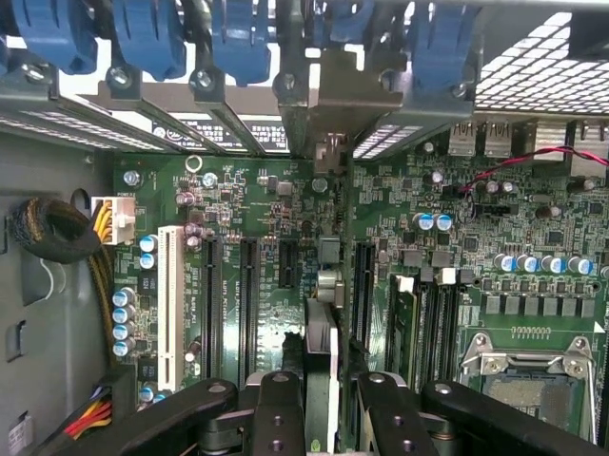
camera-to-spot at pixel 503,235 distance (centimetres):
20.1
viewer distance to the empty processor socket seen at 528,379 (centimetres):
20.7
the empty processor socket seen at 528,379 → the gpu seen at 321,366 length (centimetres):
15.1
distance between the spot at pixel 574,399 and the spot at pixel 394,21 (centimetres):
23.1
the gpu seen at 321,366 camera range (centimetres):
12.3
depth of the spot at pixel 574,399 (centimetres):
20.8
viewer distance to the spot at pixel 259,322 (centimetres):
20.5
